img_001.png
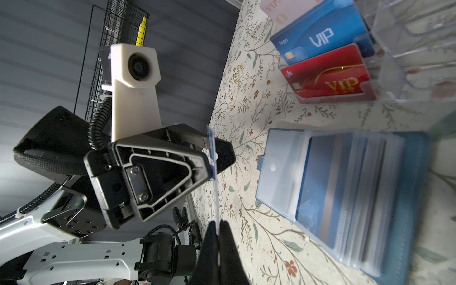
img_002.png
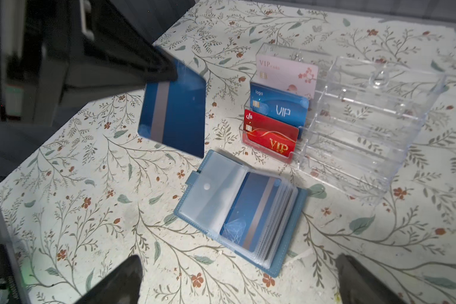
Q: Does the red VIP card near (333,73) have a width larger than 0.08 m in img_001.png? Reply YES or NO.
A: NO
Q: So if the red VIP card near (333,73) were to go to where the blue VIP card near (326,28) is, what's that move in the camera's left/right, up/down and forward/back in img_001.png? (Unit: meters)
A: left: 0.016, then up: 0.031, then back: 0.015
